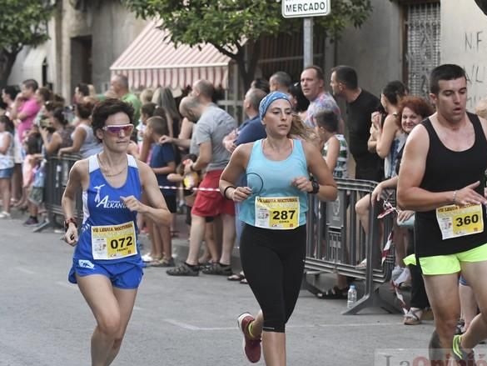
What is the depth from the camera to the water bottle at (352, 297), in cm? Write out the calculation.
Opposite edges: (351, 284), (350, 307)
True span across the line of sight ≈ 19.7 cm
Span in the image = sqrt((351 - 350)^2 + (307 - 284)^2) = 23 px
Focal length ≈ 1220 px
Depth = focal length * true span / span in the image = 1220 * 19.7 / 23 = 1045.0 cm
